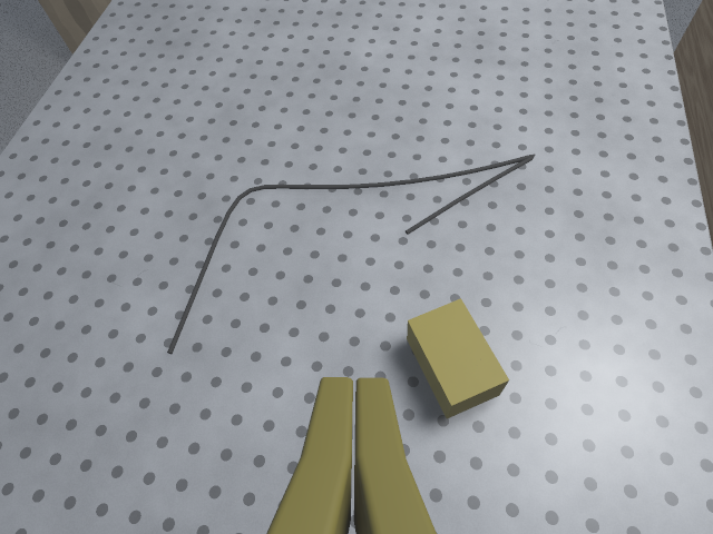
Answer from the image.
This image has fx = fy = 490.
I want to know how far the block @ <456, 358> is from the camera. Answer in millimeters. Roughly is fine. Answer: Somewhere near 280mm.
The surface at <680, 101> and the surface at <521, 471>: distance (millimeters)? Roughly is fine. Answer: roughly 334mm
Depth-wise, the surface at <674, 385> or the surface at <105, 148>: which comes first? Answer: I'd say the surface at <674, 385>.
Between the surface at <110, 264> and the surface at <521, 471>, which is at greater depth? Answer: The surface at <110, 264> lies farther out.
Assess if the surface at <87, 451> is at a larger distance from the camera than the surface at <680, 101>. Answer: no
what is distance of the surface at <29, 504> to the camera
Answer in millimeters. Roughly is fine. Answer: I'd estimate 285mm.
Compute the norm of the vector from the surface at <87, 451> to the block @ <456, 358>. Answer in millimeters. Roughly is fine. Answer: I get 227mm.
